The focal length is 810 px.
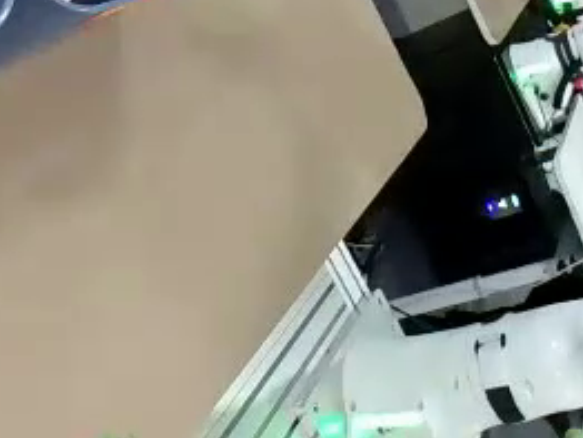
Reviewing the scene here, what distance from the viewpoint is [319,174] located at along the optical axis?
660 mm

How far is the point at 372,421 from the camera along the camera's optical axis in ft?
2.450

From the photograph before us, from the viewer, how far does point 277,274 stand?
1.905 ft

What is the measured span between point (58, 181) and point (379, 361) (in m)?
0.404

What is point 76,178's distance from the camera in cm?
46.5

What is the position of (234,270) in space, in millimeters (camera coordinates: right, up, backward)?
(-39, -35, -546)

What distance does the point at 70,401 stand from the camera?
414 mm

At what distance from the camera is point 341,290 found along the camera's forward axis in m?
0.860

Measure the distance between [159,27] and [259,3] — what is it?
137mm

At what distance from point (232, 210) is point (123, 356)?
150 millimetres

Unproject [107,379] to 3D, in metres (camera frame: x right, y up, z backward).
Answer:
(-0.103, -0.088, -0.437)

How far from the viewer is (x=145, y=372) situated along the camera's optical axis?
0.461m

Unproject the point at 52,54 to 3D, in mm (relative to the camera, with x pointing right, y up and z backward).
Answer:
(-148, 101, -477)

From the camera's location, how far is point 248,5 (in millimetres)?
655

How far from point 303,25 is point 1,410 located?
455 millimetres

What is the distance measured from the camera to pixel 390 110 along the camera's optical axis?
79.2 cm

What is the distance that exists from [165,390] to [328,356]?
37.3 cm

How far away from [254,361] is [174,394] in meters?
0.263
